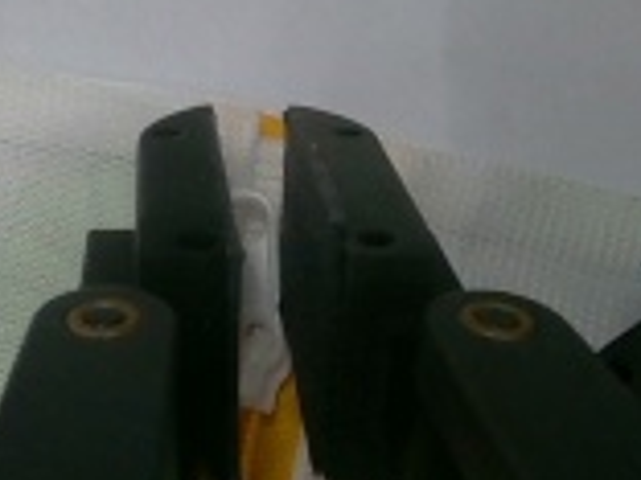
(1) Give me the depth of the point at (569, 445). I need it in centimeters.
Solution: It's roughly 5.3 cm from the lens.
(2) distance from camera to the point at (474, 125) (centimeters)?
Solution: Depth: 12.6 cm.
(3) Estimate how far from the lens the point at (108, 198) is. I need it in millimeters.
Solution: About 112 mm from the camera.
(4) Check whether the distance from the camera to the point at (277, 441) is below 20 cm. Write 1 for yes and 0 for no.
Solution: 1
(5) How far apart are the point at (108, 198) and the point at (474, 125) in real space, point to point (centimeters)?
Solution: roughly 5.1 cm
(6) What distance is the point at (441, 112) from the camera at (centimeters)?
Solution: It's roughly 12.6 cm from the lens.
